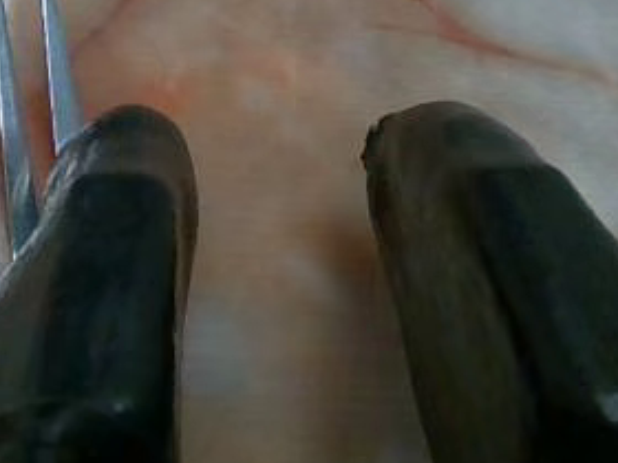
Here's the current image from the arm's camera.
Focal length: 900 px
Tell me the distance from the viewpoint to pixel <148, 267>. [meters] Close to 0.077 m.
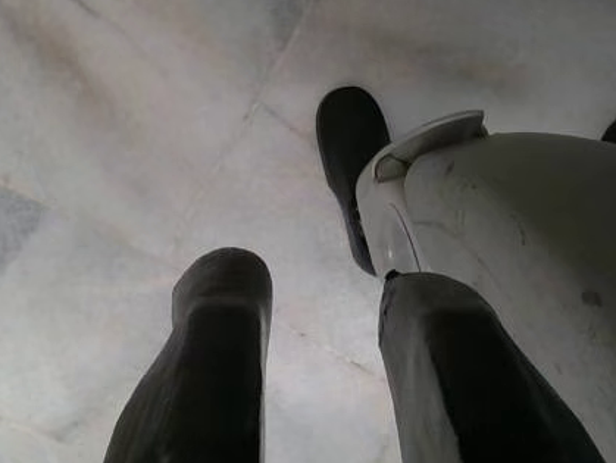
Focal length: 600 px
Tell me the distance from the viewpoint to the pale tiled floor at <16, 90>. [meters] Close to 0.595 m.
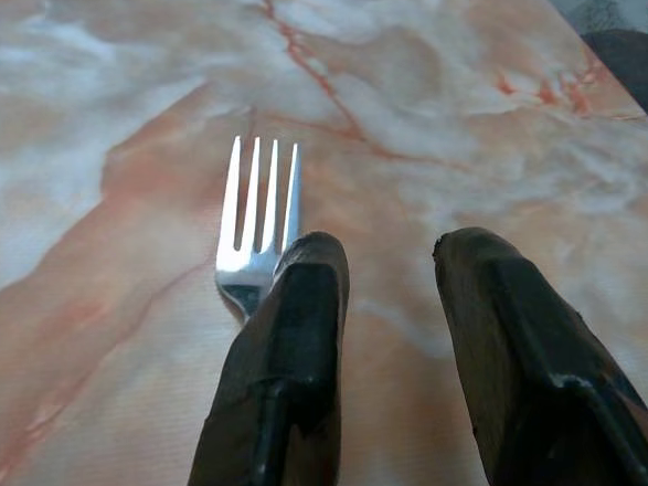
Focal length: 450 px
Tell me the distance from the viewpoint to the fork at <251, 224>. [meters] Close to 0.140 m.
